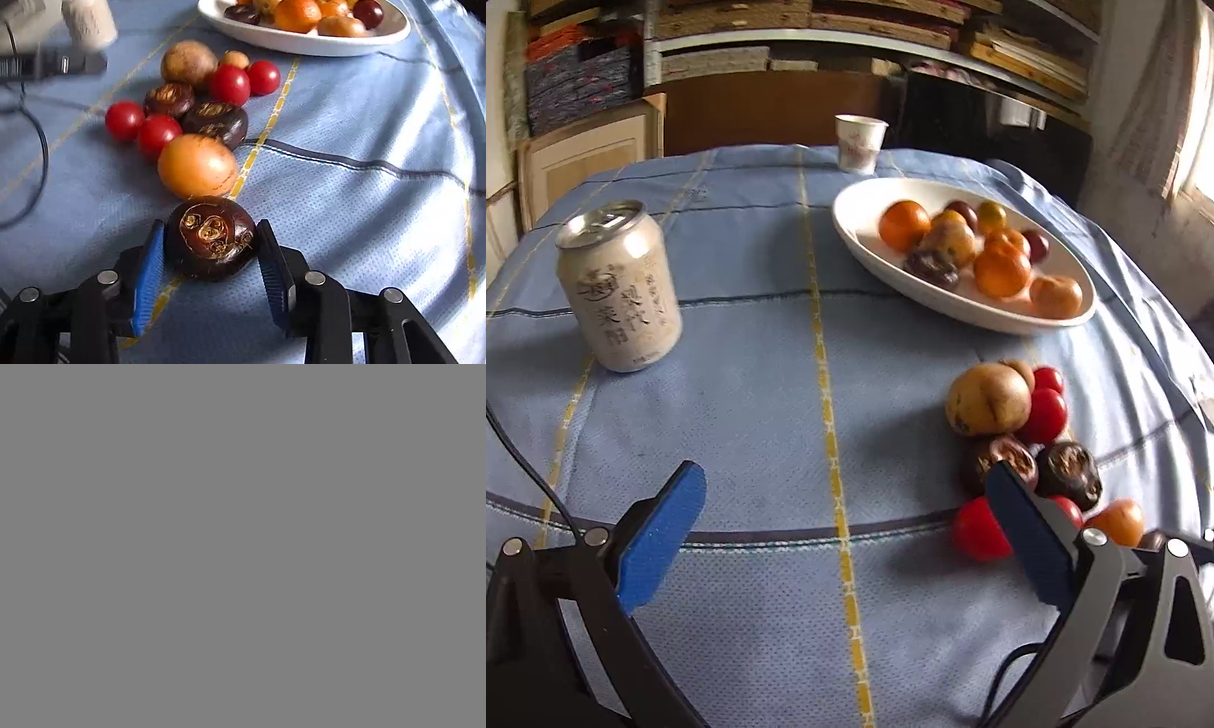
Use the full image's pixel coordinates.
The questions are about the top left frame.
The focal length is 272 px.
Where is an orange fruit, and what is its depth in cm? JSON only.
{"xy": [197, 165], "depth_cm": 13.2}
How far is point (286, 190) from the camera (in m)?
0.15
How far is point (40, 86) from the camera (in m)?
0.30
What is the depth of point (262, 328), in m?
0.10
